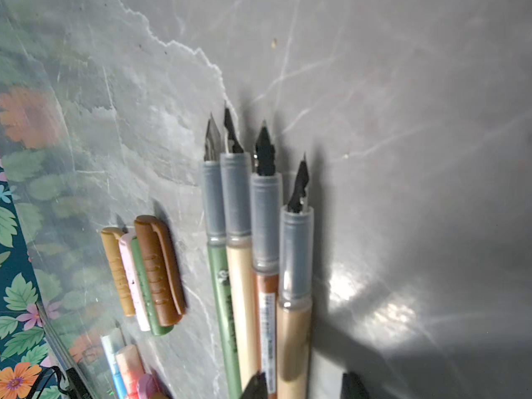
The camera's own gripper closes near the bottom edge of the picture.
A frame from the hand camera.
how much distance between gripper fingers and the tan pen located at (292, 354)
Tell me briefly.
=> I estimate 10mm.
